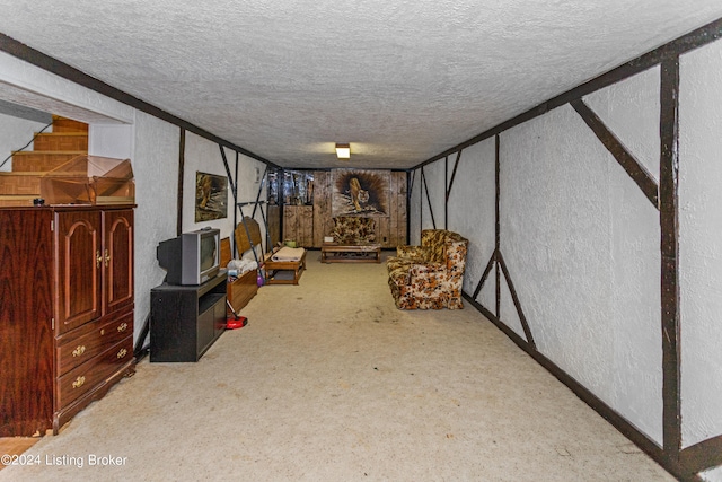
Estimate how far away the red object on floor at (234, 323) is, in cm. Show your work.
Opposite edges: (225, 324), (247, 321)
Physical span ≈ 25.7 cm
Span in the image = √((247 - 225)² + (324 - 321)²) = 22 px
Focal length ≈ 370 px
Distance from the camera = focal length · physical span / span in the image = 370 · 25.7 / 22 = 432.2 cm
